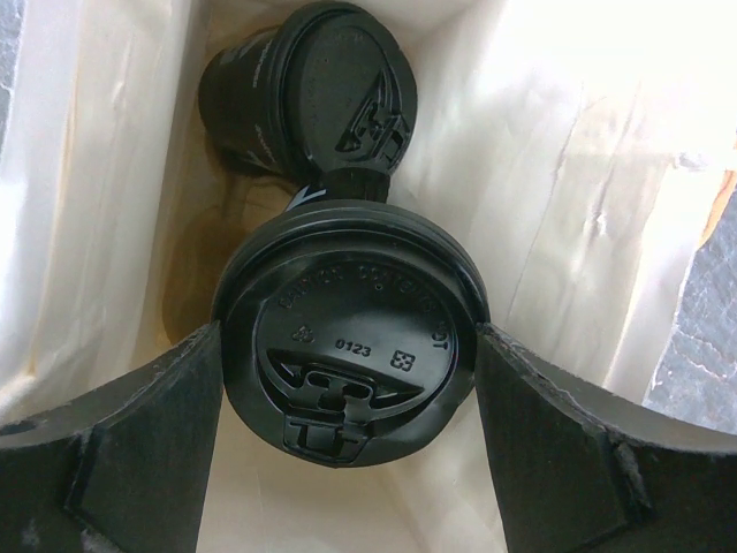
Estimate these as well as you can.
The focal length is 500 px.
What's the distance to the point at (488, 388) from the camera position? -> 13.1 cm
What's the distance to the point at (118, 410) from the camera position? -> 8.2 cm
What's the distance to the point at (647, 416) from the camera position? -> 8.3 cm
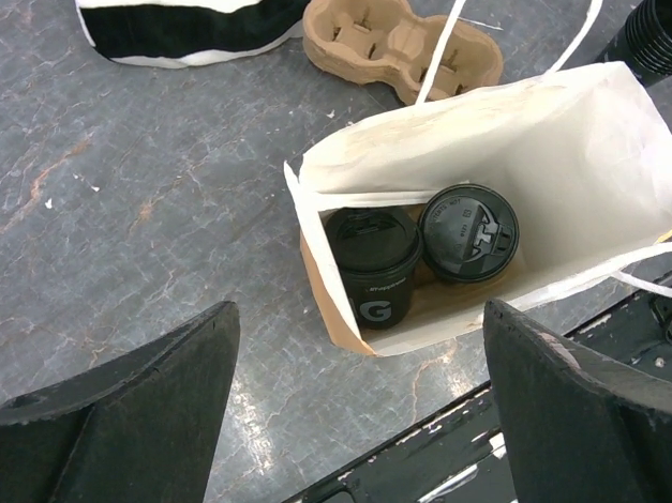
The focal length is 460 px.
What's the distance to the point at (149, 132) from the camera position? -> 51.9 cm
What's the distance to the point at (356, 370) from the camera position? -> 49.2 cm
What's the distance to the point at (594, 430) from the camera position? -> 7.5 cm
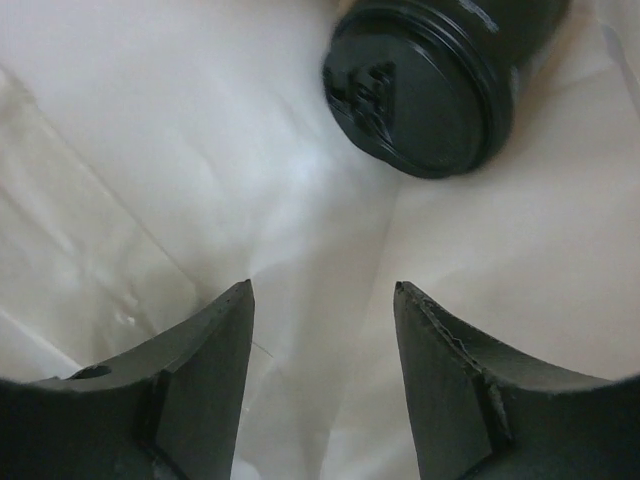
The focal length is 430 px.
What's the distance to the point at (518, 399) from the camera position? -> 5.5 cm
What's the distance to the point at (540, 384) from the camera position? -> 6.3 cm
What's the distance to the point at (449, 415) from the camera position? -> 8.4 cm
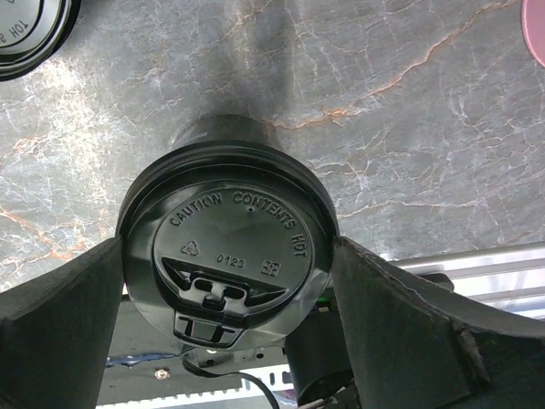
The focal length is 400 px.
What's the distance to the point at (331, 176) from the camera position? -> 25.5 cm
What's the distance to the point at (94, 6) from the camera position? -> 18.6 cm
What's the distance to the point at (346, 184) from the camera position? -> 26.0 cm
